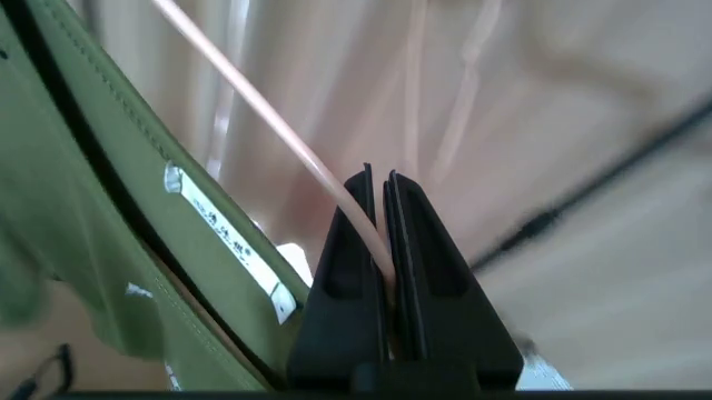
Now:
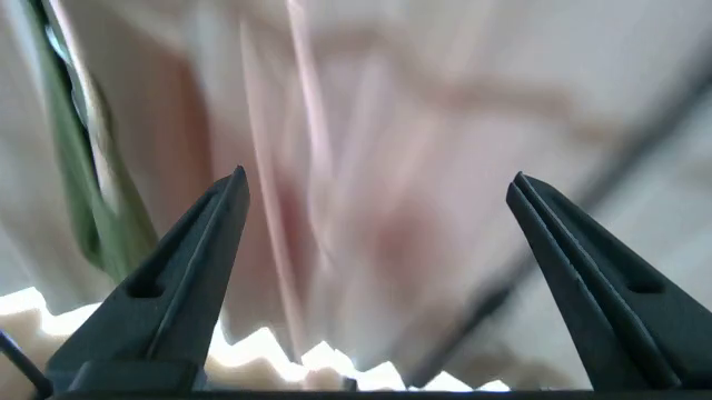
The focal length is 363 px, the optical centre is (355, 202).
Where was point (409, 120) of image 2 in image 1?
[507, 58]
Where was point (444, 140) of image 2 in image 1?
[529, 86]
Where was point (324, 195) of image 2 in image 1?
[406, 110]
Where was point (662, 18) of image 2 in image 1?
out of view
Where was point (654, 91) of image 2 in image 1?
out of view
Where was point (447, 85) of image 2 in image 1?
[552, 32]
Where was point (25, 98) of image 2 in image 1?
out of view
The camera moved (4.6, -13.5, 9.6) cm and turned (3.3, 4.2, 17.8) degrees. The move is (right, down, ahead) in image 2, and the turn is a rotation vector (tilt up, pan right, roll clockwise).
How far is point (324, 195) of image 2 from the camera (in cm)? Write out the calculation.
Same point in image 1: (406, 110)
Lens distortion: small
With the camera's turn undone = (406, 110) rotated by (-3.3, -4.2, -17.8) degrees = (352, 125)
Disparity in y = 125 - 195 = -70 px
Pixels from centre = 125 - 202 = -77 px
Depth = (focal length * move down - pixels from centre * move ahead) / disparity = (363 * (-13.5) - (-77) * 9.6) / (-70) = (-4900.5 - (-739.2)) / (-70) = -4161.3 / (-70) = 59.4 cm
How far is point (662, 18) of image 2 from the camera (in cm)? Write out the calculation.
Same point in image 1: out of view, so can't triangulate
Depth: about 38.2 cm
